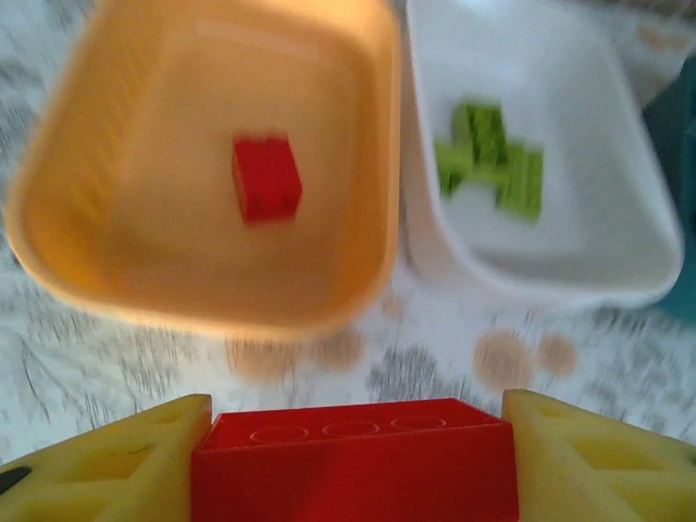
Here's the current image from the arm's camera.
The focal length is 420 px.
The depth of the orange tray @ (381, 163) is 233mm.
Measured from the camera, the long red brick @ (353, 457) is 74mm away.
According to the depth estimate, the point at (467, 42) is 345mm from the camera.
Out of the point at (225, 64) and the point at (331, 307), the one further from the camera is the point at (225, 64).
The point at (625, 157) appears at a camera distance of 287mm.
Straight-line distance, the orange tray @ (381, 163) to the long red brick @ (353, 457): 183mm.
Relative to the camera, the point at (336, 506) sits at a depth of 73mm.
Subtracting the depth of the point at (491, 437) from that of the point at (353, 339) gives 167mm.
